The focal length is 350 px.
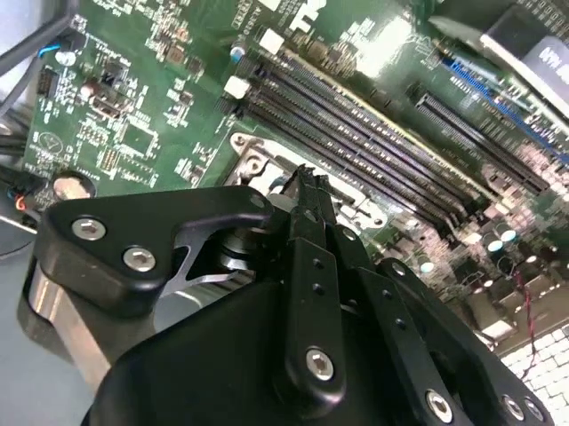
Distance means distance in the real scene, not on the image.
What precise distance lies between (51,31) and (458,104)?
17.7 cm

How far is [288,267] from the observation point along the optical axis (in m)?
0.09

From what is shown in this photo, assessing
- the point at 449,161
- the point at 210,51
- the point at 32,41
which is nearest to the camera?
the point at 32,41

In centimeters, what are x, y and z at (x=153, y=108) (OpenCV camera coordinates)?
(-6.4, -5.1, 17.4)

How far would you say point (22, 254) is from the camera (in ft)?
0.67

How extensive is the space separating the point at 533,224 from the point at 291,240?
182 millimetres

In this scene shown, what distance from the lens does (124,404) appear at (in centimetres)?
4.9

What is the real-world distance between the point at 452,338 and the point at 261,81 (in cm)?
12.4

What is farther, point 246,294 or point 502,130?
point 502,130

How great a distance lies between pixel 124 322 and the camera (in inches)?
2.69

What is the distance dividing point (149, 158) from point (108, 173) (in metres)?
0.03

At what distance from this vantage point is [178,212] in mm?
88

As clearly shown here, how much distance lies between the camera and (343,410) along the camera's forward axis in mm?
63

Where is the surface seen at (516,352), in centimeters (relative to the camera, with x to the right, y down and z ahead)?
(14.7, 8.9, 21.9)

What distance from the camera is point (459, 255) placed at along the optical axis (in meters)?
0.22

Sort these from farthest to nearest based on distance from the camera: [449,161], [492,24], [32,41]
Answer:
[449,161], [32,41], [492,24]

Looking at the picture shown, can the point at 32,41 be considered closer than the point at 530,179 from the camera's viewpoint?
Yes

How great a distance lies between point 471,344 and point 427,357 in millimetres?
25

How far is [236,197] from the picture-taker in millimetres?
107

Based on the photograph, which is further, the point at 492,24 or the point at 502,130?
the point at 502,130

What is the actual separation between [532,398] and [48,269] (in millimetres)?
110

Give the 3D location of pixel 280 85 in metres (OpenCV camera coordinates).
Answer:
(-0.001, -0.058, 0.162)

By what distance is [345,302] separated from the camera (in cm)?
9.8
